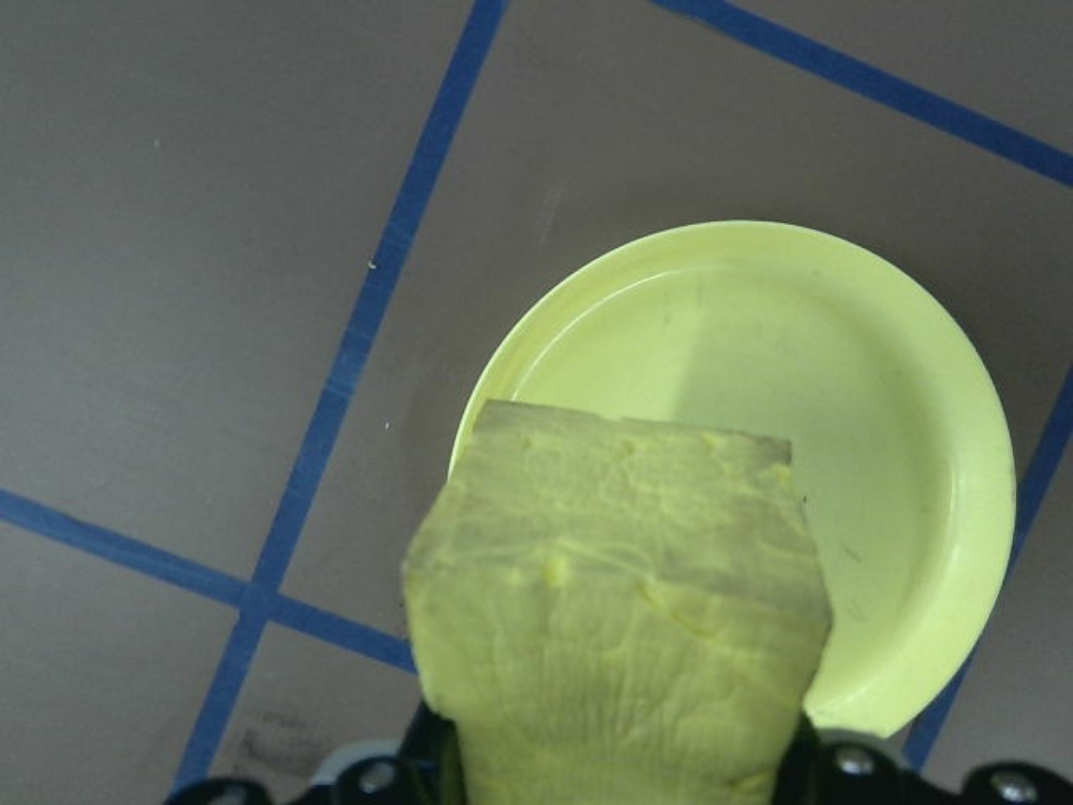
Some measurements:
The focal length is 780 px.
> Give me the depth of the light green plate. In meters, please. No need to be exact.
0.26
